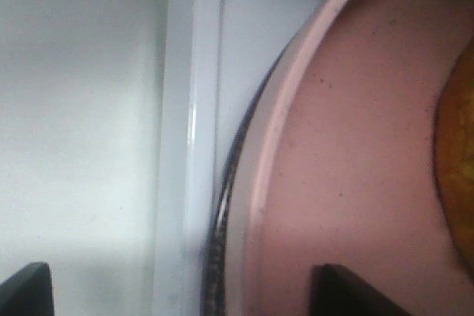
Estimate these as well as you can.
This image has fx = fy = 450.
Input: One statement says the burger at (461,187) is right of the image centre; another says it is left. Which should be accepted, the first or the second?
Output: the first
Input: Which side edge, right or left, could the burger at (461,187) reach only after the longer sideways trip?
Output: left
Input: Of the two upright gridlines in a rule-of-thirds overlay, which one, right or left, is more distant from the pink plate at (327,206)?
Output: left
